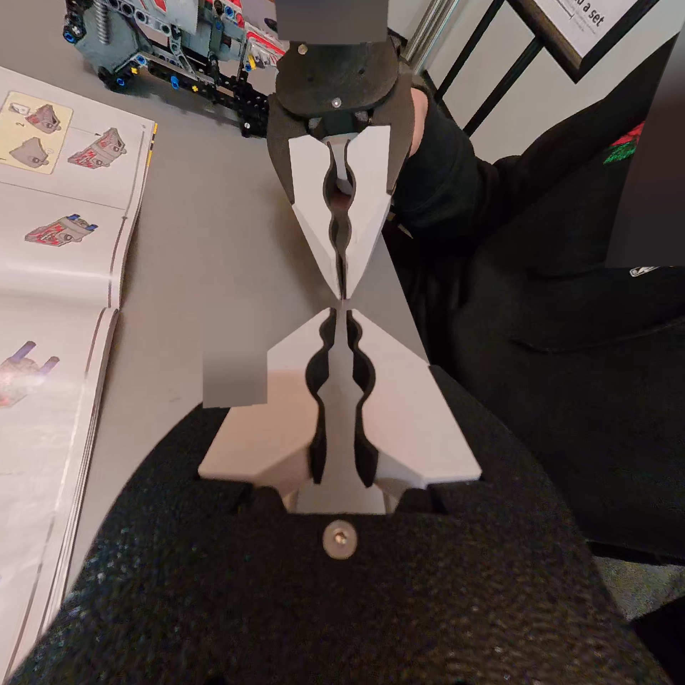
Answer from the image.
The estimated depth of the spot at pixel <545, 118> from the camera is 220 cm.
The depth of the spot at pixel <638, 4> is 44 cm.
The straight-line distance between the spot at pixel <264, 450> and the spot at pixel <27, 202> is 23 cm.
The direct distance between the spot at pixel <305, 353> and the spot at pixel <545, 118> works out to 312 cm.
In this image, the spot at pixel <559, 6> is behind the spot at pixel <264, 450> by roughly 42 cm.
